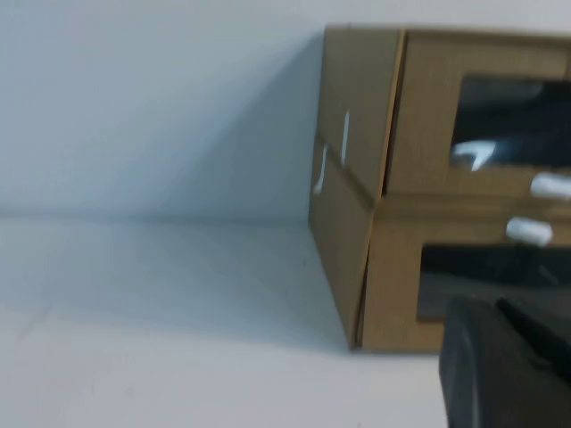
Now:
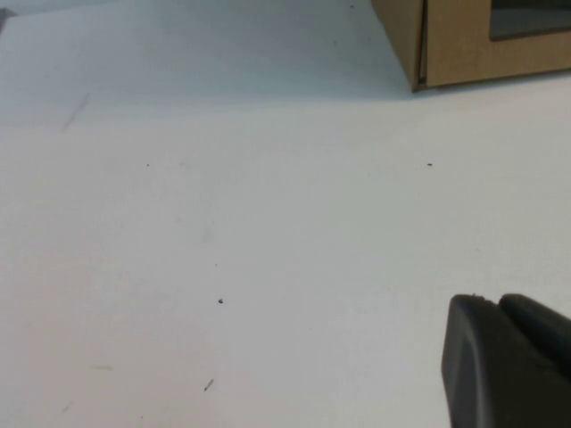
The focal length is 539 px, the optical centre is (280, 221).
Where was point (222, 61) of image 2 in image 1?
[184, 290]
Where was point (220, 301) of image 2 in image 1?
out of view
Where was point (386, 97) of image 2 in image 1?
[326, 351]
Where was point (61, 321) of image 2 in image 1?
out of view
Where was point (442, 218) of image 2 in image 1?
out of view
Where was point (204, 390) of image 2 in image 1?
out of view
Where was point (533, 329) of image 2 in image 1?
on the gripper
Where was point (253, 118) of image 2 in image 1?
[204, 352]
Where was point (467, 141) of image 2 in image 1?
[394, 408]
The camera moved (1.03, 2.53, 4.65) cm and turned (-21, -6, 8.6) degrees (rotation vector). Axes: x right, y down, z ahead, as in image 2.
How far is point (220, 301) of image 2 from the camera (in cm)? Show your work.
Match in image 1: out of view, so can't triangulate
Depth ~ 30.7 cm
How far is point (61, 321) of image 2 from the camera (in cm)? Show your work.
Match in image 1: out of view, so can't triangulate
Depth ~ 30.6 cm
